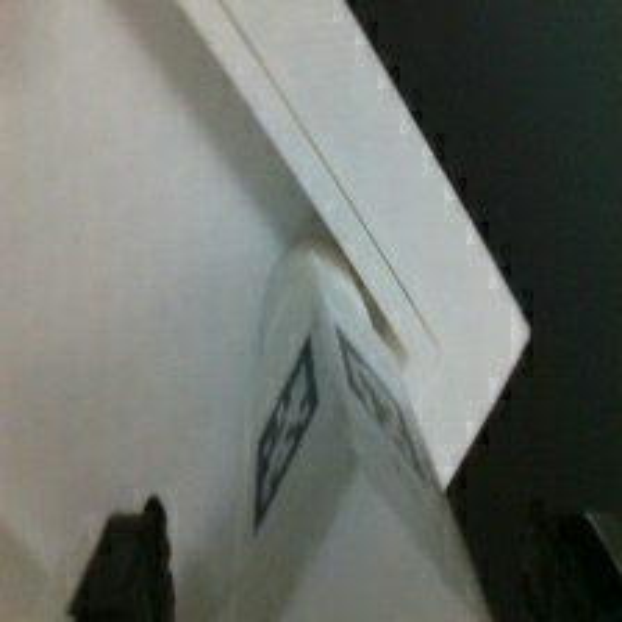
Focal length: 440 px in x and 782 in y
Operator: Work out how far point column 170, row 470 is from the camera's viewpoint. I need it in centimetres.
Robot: 16
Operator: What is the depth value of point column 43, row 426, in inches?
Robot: 6
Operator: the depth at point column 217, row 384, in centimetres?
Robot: 15
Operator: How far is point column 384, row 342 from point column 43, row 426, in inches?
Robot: 5
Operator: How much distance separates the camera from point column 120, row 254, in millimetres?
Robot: 141
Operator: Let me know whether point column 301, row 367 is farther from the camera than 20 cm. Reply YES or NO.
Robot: NO.
